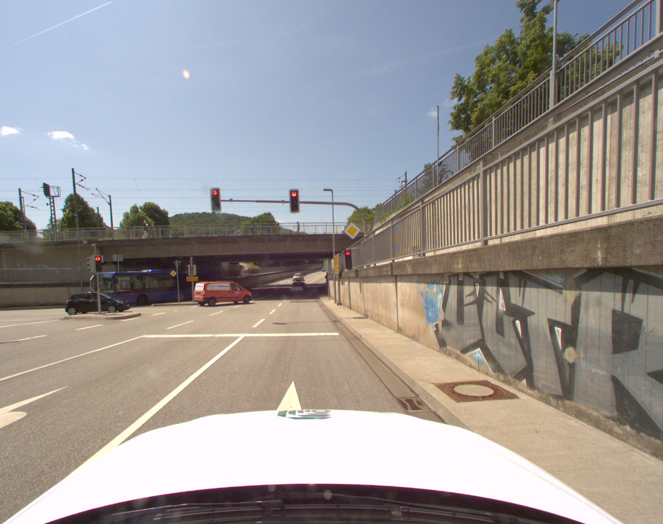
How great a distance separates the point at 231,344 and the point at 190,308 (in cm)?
1637

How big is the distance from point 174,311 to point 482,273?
66.6 feet

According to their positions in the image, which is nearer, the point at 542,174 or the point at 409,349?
the point at 542,174

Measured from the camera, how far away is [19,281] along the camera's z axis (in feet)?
95.3

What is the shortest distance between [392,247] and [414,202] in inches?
89.3

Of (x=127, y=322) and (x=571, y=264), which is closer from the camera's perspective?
(x=571, y=264)

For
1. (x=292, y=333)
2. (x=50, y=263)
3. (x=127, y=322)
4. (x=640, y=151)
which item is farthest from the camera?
(x=50, y=263)

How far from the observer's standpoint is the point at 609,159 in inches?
123

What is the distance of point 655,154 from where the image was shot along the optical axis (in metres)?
2.75

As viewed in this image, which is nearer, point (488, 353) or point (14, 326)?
point (488, 353)

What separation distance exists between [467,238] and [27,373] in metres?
8.18

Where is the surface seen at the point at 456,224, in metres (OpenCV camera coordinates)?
(2.11, -0.62, 5.92)

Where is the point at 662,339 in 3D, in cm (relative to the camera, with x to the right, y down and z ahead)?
(240, 57, 261)

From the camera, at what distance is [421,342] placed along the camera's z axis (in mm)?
7420

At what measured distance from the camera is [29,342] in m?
8.76

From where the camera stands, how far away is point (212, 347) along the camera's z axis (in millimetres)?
7874

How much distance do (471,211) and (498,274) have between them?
4.04ft

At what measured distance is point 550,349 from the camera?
368 cm

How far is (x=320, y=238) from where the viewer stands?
35.5 metres

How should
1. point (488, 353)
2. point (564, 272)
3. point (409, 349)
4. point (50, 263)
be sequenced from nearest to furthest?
point (564, 272) → point (488, 353) → point (409, 349) → point (50, 263)

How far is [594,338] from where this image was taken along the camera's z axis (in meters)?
3.14

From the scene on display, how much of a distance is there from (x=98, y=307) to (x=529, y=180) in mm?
20493

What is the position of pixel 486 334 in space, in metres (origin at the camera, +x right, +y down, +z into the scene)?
(2.21, 1.04, 4.87)
